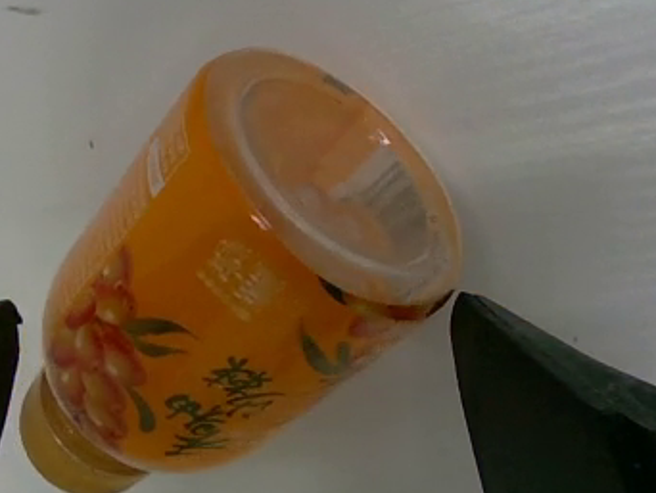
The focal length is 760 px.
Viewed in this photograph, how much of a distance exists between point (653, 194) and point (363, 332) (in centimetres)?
8.2

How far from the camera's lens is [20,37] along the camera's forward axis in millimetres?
207

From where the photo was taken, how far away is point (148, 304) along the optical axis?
0.133 meters

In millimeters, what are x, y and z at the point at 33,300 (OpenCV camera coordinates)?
(-89, 16, 223)

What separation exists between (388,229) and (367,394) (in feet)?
0.221

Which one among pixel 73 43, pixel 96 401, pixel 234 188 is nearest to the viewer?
pixel 234 188

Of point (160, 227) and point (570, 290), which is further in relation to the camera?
point (570, 290)

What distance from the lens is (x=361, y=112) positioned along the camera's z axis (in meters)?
0.168

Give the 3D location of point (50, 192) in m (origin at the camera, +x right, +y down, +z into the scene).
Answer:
(-0.081, -0.016, 0.214)

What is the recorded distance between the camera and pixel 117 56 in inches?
7.90

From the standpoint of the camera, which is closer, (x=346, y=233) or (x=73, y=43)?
(x=346, y=233)

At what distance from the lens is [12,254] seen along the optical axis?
0.728 ft

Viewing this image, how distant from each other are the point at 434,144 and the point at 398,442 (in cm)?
7.8

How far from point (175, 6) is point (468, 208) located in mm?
91

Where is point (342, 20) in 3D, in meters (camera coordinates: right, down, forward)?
(0.003, -0.055, 0.184)

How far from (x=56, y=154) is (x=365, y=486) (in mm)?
126

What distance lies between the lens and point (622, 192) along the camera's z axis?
176 millimetres

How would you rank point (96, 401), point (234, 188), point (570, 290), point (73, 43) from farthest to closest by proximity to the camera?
point (73, 43) → point (570, 290) → point (96, 401) → point (234, 188)

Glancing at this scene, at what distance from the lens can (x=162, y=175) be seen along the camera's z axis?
133 mm

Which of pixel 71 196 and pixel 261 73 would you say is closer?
pixel 261 73

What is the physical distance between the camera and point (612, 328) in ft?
0.598

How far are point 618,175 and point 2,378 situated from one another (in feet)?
0.450

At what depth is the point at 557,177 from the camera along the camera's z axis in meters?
0.179
